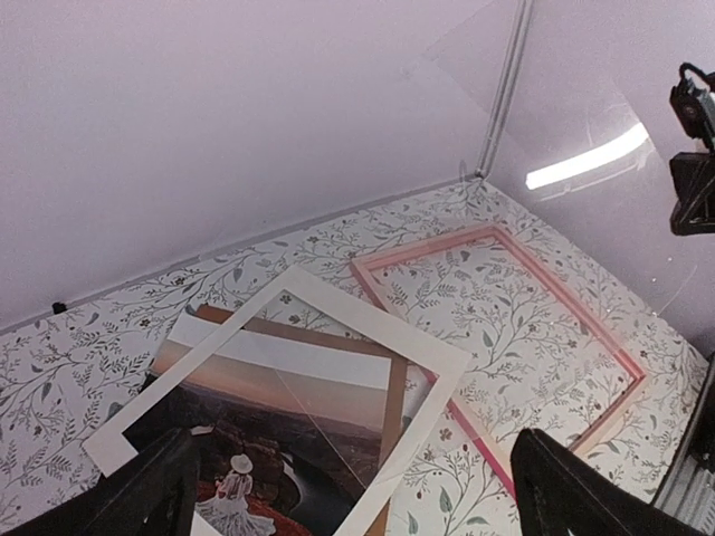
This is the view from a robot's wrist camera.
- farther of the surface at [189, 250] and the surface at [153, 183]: The surface at [189, 250].
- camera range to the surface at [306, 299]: 55 centimetres.
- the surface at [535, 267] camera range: 66 centimetres.
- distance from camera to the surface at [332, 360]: 48 centimetres.
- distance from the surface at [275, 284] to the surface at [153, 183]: 24 centimetres.
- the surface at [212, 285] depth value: 56 centimetres.
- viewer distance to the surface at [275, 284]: 57 centimetres.
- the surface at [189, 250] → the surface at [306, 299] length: 23 centimetres.
